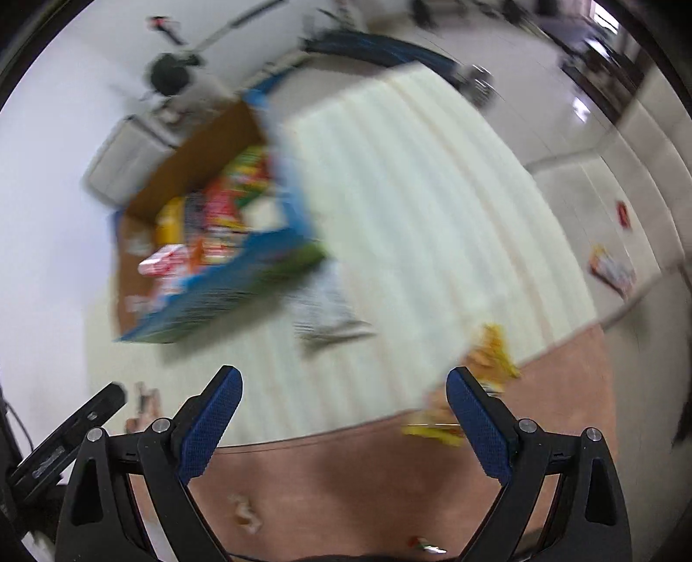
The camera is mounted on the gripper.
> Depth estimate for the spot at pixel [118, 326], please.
293 millimetres
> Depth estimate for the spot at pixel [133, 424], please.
407 millimetres
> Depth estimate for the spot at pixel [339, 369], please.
290 millimetres
